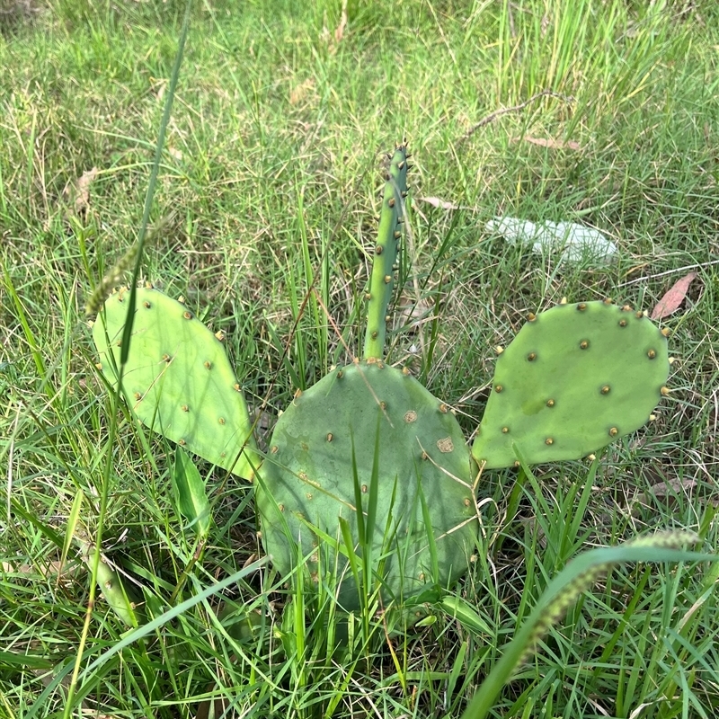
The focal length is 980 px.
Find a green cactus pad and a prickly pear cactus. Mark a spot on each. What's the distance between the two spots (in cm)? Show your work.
Green cactus pad: pixel (402, 475), depth ≈ 76.3 cm
Prickly pear cactus: pixel (385, 427), depth ≈ 75.4 cm
Offset across the image ≈ 4.1 cm
Depth offset = 76.3 − 75.4 = 0.9 cm
Total distance = √(offset across the image² + depth offset²) = √(4.1² + 0.9²) = 4.2 cm
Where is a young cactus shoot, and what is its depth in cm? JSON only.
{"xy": [386, 252], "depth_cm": 75.5}
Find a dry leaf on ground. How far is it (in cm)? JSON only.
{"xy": [550, 143], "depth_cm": 118.8}
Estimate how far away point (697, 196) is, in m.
1.107
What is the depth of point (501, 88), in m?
1.292
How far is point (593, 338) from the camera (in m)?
0.739
